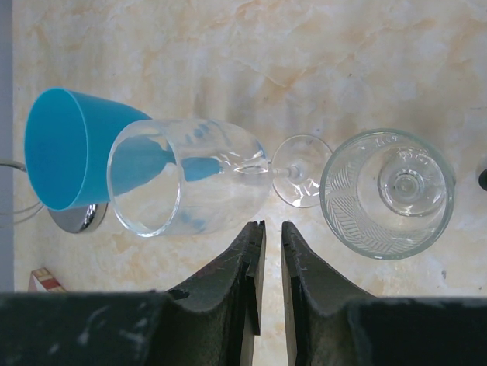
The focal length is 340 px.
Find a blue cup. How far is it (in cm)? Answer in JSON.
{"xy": [63, 144], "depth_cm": 26.2}
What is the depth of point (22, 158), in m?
0.597
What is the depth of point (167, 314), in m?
0.035
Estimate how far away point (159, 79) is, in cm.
41.1
